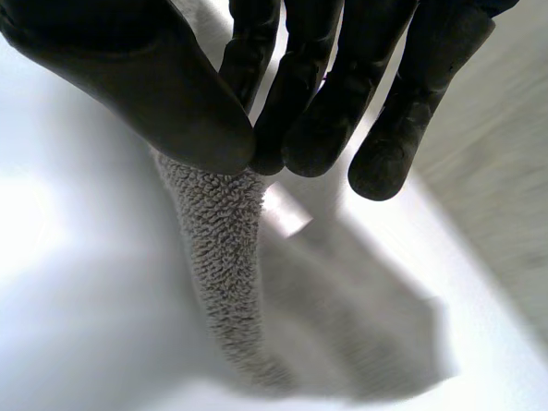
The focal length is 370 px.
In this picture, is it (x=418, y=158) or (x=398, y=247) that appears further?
(x=418, y=158)

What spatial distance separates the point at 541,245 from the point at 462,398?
0.310 meters

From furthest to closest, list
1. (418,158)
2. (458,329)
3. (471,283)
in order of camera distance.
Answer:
(418,158) > (471,283) > (458,329)

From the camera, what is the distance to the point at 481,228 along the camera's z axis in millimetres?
612

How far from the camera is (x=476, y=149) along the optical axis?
0.615 metres

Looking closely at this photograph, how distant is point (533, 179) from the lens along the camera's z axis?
0.562 meters

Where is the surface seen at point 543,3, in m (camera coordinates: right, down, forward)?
(0.401, -0.301, 0.550)

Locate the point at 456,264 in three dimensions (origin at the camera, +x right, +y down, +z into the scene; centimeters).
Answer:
(27.2, 8.8, 55.1)

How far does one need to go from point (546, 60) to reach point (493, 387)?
1.537ft

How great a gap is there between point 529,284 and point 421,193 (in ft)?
0.685

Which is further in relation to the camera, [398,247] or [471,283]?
[471,283]

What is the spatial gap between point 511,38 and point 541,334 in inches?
18.08

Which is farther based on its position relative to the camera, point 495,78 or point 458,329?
point 495,78

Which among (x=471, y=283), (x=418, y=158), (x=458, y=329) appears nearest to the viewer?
(x=458, y=329)

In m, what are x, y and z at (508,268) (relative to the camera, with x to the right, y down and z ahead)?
(0.372, 0.100, 0.586)

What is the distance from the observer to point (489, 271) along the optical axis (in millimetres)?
604

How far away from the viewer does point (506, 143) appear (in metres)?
0.585

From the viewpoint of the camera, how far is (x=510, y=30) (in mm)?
577

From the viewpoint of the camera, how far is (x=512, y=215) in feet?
1.909

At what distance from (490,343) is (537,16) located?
48.4cm

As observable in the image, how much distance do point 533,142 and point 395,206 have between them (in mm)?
240

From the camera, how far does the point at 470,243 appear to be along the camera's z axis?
62.2cm

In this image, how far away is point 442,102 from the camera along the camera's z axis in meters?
0.650
